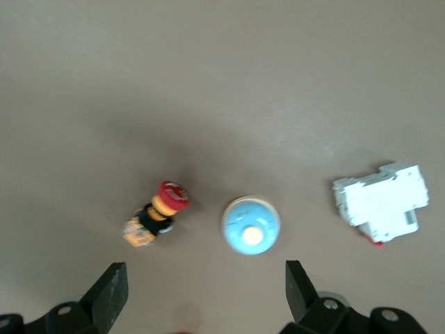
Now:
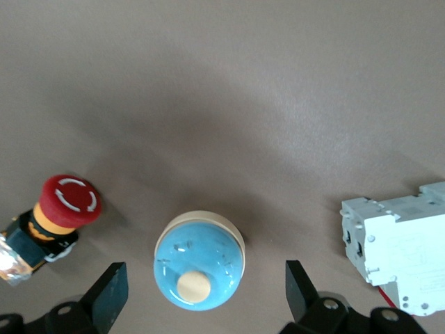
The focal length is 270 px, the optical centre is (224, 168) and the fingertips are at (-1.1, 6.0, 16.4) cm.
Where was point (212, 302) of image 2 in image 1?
[264, 245]
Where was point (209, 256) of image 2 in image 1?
[258, 218]
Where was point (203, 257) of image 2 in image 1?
[255, 219]
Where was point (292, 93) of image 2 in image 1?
[295, 120]
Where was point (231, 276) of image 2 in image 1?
[273, 229]
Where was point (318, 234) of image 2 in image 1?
[321, 203]
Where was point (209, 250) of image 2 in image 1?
[258, 216]
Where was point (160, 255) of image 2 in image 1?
[229, 221]
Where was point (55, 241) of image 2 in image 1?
[165, 220]
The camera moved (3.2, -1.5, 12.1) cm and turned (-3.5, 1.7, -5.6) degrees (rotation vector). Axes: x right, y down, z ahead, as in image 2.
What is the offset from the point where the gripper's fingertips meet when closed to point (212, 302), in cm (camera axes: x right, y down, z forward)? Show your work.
Match in image 1: (264, 245)
Lens distortion: small
Without the rotation = (264, 245) rotated by (3.5, -1.7, 5.6) degrees = (249, 230)
Disparity in y = 230 − 302 = -72 px
Pixels from centre = 230 − 168 = 62 px
Depth = (focal length × move down − pixels from centre × move ahead) ÷ disparity = (270 × (-1.5) − 62 × 12.1) ÷ (-72) = (-405 − 750.2) ÷ (-72) = -1155.2 ÷ (-72) = 16.0 cm
Right of the camera = (x − centre x) × depth ÷ focal length = (212 − 224) × 16.0 ÷ 270 = -0.7 cm
Down from the camera = (y − centre y) × depth ÷ focal length = (302 − 168) × 16.0 ÷ 270 = 7.9 cm
From the fingertips = (right, down, depth) − fingertips = (-0.7, 7.9, 16.0) − (-1.1, 6.0, 16.4) = (0.4, 1.9, -0.4) cm
Would closing now pinch that exact spot? no
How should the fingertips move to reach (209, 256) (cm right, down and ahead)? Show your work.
Match in image 1: (258, 218)
Lens distortion: small
Without the rotation = (258, 218) rotated by (3.5, -1.7, 5.6) degrees = (245, 204)
Disparity in y = 204 − 256 = -52 px
Pixels from centre = 204 − 168 = 36 px
Depth = (focal length × move down − pixels from centre × move ahead) ÷ disparity = (270 × (-1.5) − 36 × 12.1) ÷ (-52) = (-405 − 435.6) ÷ (-52) = -840.6 ÷ (-52) = 16.2 cm
Right of the camera = (x − centre x) × depth ÷ focal length = (209 − 224) × 16.2 ÷ 270 = -0.9 cm
Down from the camera = (y − centre y) × depth ÷ focal length = (256 − 168) × 16.2 ÷ 270 = 5.3 cm
From the fingertips = (right, down, depth) − fingertips = (-0.9, 5.3, 16.2) − (-1.1, 6.0, 16.4) = (0.2, -0.7, -0.2) cm
Would closing now pinch that exact spot? yes
